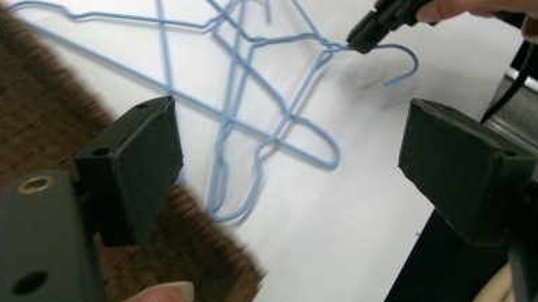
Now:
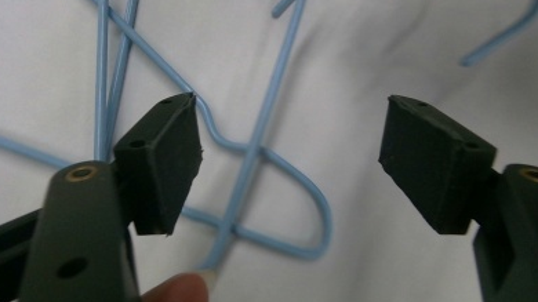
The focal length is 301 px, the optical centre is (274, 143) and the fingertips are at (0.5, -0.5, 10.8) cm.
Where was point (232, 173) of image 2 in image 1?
[277, 119]
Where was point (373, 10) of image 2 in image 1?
[356, 66]
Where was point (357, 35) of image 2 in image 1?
[348, 75]
